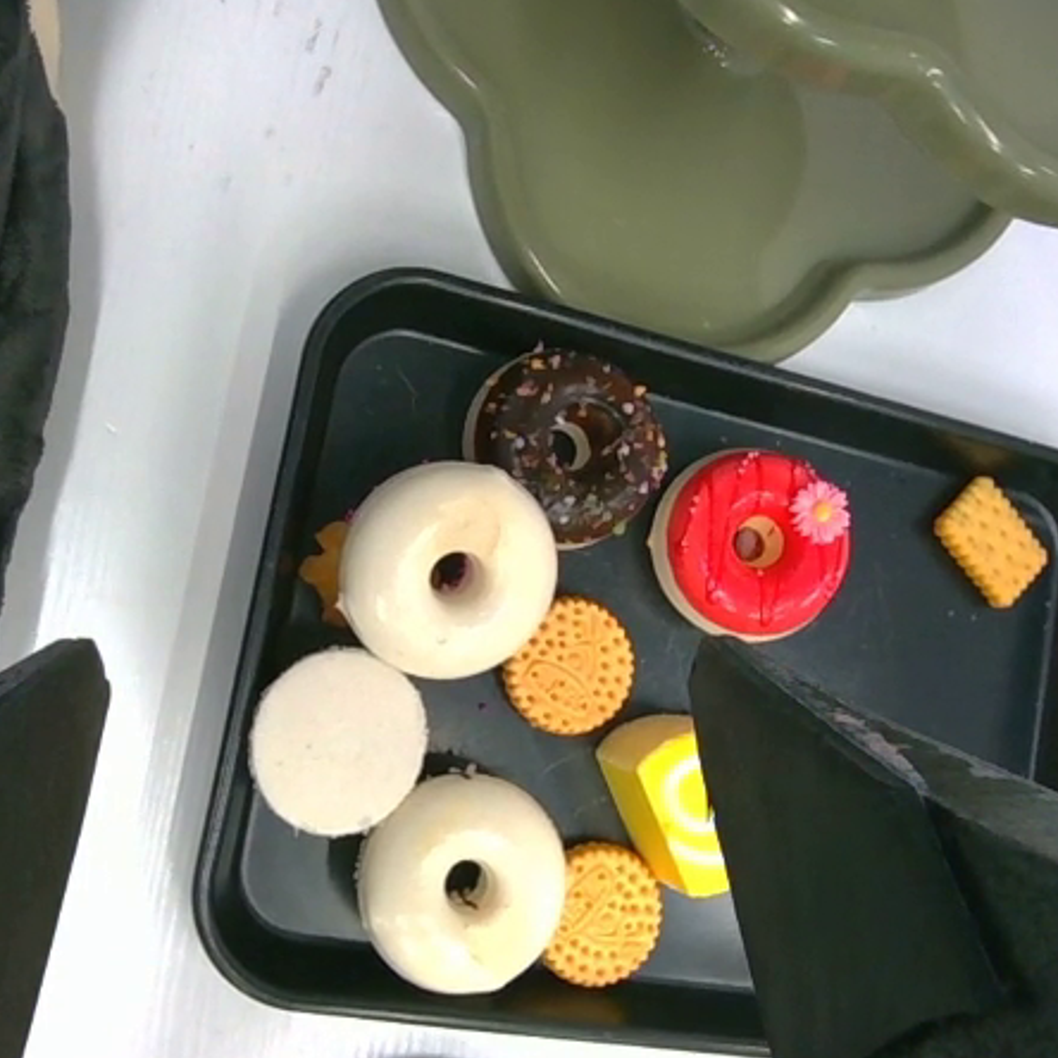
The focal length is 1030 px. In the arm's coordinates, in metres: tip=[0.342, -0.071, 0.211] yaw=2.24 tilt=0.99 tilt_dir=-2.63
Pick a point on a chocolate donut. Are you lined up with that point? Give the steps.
Chocolate donut: at (565, 425)
Spot straight below the gripper: (266, 642)
Gap right in the picture ≈ 0.103 m
Gap up in the picture ≈ 0.074 m
Picture right, in the arm's axes = (cos(yaw), sin(yaw)) = (cos(2.24), sin(2.24)) = (-0.620, 0.784)
Picture up, in the arm's axes = (-sin(yaw), cos(yaw)) = (-0.784, -0.620)
Move = gap right × picture right + gap up × picture up = 0.103 × (-0.620, 0.784) + 0.074 × (-0.784, -0.620) = (-0.122, 0.035) m
Goal = tip + move = (0.342, -0.071) + (-0.122, 0.035) = (0.220, -0.036) m
Distance to move = √((-0.122)² + 0.035²) = 0.127 m
Lined up (within 0.02 m)? 0.127 ≥ 0.02, so no
